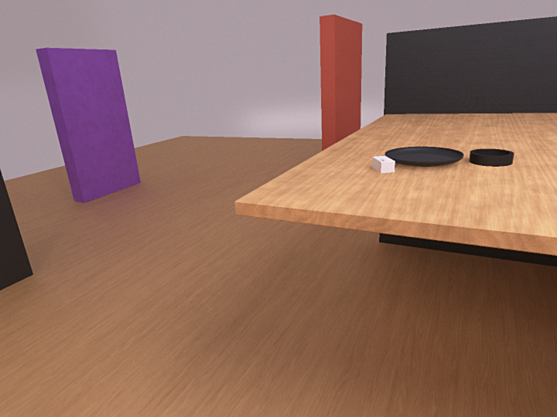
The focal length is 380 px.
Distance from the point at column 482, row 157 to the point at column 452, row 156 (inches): 3.4
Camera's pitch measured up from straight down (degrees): 70
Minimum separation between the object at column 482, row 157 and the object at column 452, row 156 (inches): 0.6
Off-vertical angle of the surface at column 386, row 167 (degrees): 0
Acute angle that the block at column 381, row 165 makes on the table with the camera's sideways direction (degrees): 84
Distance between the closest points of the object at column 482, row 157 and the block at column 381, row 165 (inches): 7.9
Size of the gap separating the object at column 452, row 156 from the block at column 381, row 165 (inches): 0.5
